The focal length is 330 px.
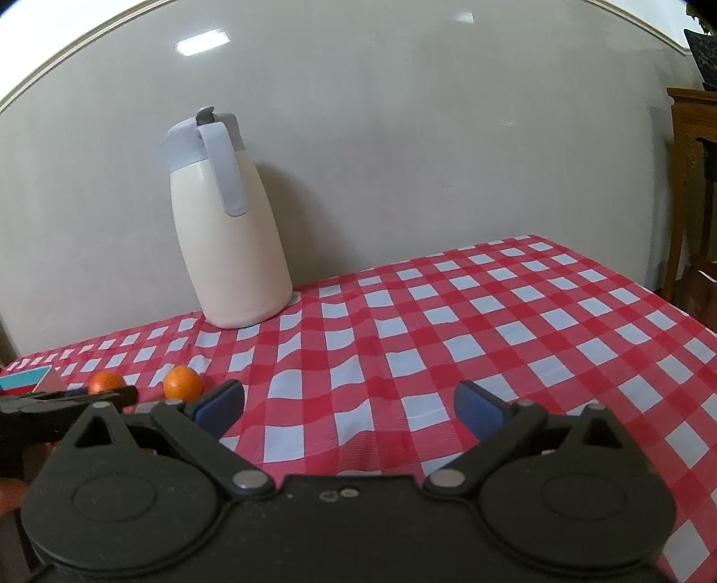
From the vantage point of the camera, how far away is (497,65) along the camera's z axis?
0.42 metres

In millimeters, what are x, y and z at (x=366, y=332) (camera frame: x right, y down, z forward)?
(17, 29, 341)

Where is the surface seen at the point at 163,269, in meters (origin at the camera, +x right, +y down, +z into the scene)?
(-0.312, -0.058, 0.496)

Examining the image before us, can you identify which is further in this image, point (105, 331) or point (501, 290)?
point (105, 331)

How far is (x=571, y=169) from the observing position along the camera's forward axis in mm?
512

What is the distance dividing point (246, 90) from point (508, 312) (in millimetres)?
464

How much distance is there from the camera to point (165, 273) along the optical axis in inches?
19.66

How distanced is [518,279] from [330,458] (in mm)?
318

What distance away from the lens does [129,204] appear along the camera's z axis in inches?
17.46

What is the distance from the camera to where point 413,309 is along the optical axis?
37.1 cm

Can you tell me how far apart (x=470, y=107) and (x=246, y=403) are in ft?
1.74

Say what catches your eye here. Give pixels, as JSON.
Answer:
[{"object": "wooden cabinet", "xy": [690, 178]}, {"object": "held mandarin", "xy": [106, 382]}]

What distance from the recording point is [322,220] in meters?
0.50

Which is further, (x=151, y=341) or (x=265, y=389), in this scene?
(x=151, y=341)

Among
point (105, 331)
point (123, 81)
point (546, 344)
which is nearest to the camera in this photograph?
point (546, 344)

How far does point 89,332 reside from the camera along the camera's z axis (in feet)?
1.69

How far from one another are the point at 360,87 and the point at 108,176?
0.43 m

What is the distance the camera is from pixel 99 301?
497 millimetres
